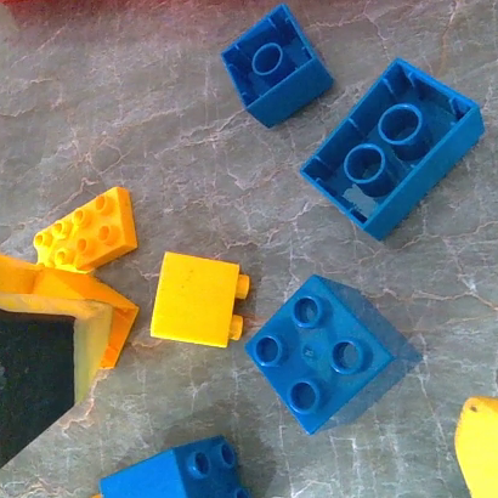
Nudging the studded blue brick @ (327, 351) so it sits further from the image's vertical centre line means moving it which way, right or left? right
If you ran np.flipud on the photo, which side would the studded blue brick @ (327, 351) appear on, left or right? right
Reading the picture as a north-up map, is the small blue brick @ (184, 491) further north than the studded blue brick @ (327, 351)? no
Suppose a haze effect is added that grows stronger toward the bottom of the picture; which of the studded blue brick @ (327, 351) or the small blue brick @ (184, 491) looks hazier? the small blue brick
